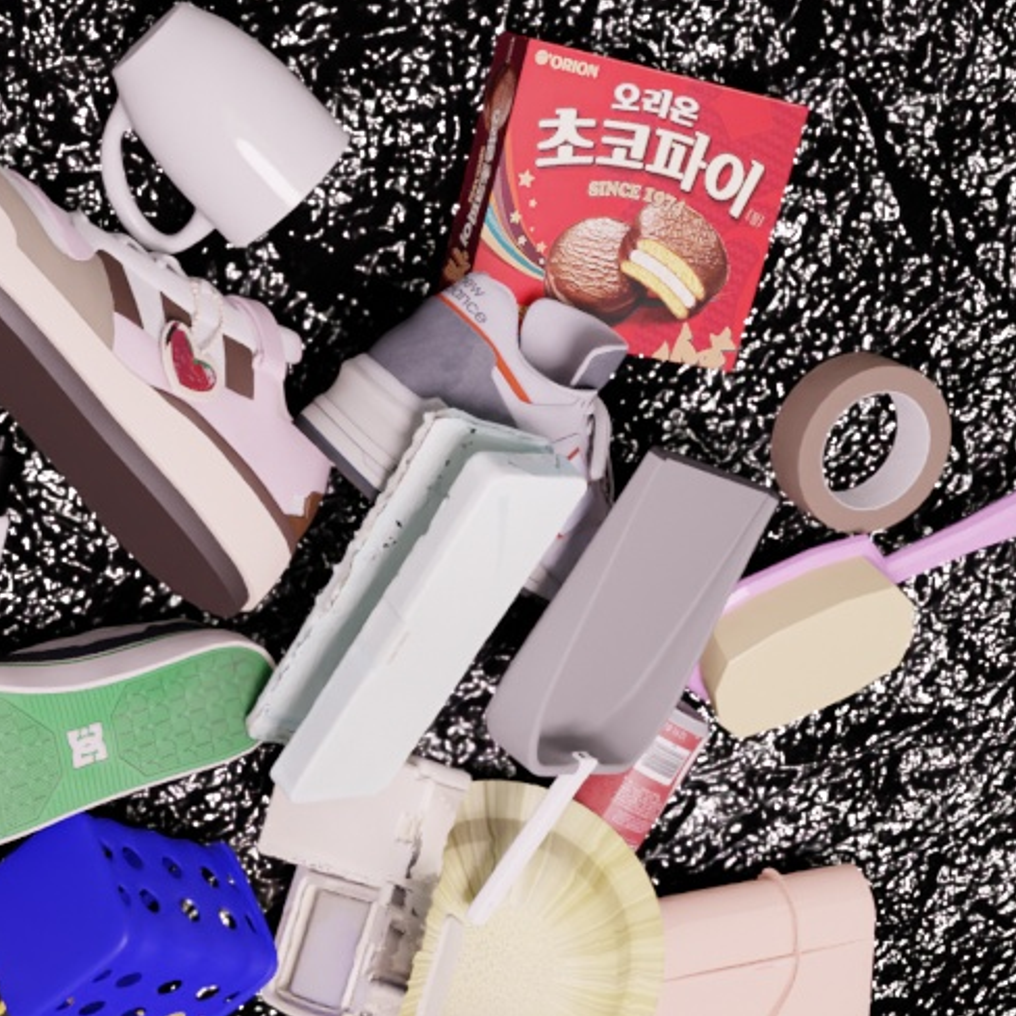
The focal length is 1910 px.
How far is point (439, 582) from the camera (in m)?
0.820
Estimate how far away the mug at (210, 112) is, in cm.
84.1
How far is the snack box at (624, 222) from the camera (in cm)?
93.1
